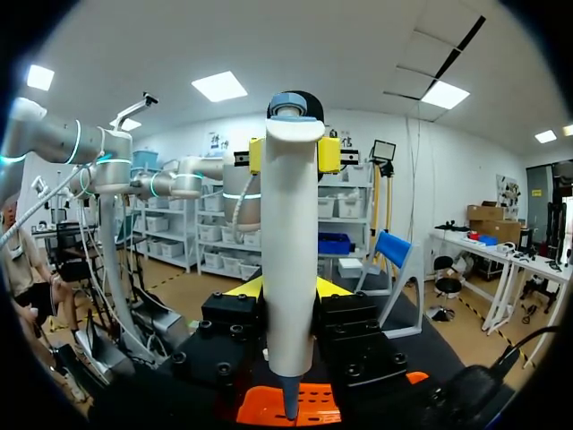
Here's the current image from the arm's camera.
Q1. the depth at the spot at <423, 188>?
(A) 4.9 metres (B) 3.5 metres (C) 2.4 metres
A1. C

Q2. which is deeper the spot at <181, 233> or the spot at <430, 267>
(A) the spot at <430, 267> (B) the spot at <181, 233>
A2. B

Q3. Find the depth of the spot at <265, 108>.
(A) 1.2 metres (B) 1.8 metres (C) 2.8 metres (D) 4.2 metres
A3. C

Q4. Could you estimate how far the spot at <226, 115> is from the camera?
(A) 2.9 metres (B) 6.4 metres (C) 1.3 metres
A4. A

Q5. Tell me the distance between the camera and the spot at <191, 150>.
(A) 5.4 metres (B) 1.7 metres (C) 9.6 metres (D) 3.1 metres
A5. D

